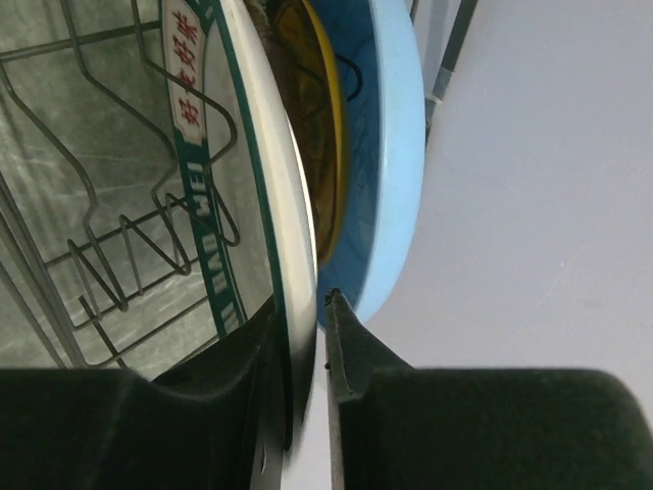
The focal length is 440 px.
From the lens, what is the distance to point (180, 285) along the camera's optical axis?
364 millimetres

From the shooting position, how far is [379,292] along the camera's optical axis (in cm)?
18.7

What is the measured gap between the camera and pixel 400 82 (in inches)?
6.11

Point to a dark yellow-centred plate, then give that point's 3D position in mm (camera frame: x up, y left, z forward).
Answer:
(321, 133), at (47, 2, 185)

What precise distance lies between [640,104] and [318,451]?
0.405 metres

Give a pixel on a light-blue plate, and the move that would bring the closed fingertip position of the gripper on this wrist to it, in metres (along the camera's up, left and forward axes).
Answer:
(390, 153), offset (0.050, -0.029, 0.006)

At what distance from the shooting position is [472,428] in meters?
0.031

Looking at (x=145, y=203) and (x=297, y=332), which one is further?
(x=145, y=203)

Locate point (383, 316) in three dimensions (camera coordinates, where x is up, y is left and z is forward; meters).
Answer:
(-0.067, -0.053, 0.416)

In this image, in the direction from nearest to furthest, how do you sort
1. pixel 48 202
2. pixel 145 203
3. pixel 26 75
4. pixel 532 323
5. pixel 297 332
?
pixel 297 332 → pixel 26 75 → pixel 48 202 → pixel 145 203 → pixel 532 323

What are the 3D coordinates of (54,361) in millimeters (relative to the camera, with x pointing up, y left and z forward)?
(-82, 190, 307)

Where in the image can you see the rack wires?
[90, 255]

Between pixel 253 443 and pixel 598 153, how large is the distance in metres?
0.263

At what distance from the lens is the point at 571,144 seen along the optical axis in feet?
0.860

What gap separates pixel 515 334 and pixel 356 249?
21.2cm

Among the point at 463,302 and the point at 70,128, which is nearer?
the point at 70,128

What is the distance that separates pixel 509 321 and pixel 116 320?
29.5cm

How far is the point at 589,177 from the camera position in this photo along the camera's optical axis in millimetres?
263

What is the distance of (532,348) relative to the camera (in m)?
0.330

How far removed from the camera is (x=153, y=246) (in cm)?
31.3
